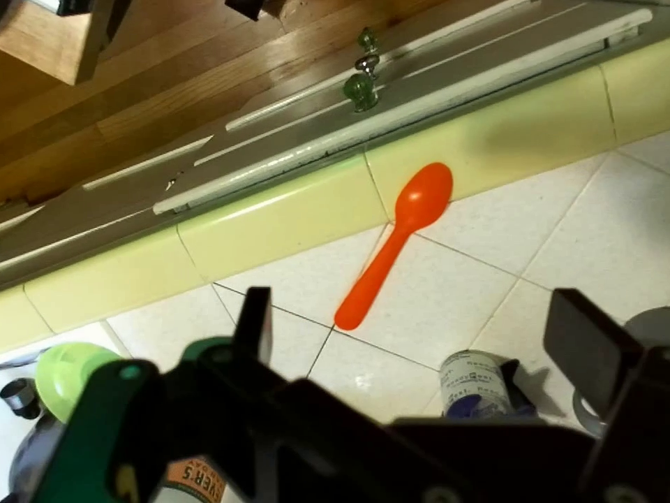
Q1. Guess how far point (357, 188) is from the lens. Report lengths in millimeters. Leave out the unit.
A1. 360

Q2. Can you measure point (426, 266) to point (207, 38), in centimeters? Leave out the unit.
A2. 100.7

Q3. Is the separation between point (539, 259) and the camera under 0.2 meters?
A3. no

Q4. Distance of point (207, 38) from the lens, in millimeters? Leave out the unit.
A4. 1181

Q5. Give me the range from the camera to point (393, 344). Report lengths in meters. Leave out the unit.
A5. 0.429

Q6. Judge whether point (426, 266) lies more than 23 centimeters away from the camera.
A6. yes

